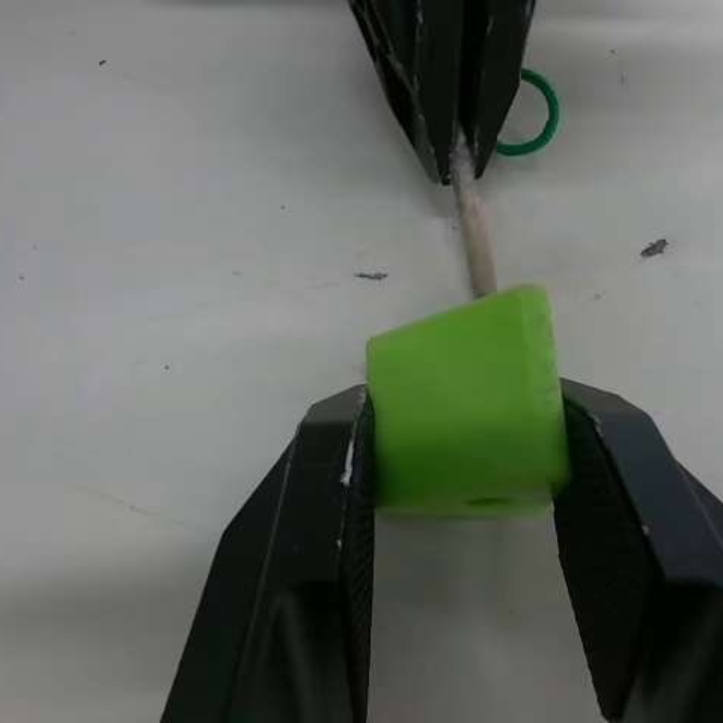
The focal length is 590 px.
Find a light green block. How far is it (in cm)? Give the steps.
Location: (464, 398)
Edges: (458, 307), (475, 514)
Size in pixels = √((475 - 458)² + (514 - 307)²) = 208 px
Physical size ≈ 3.1 cm
Depth = focal length · physical size / size in pixels = 590 · 3.1 / 208 = 8.8 cm
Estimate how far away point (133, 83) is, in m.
0.122
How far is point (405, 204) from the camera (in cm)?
11.9
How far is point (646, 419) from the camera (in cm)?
7.4
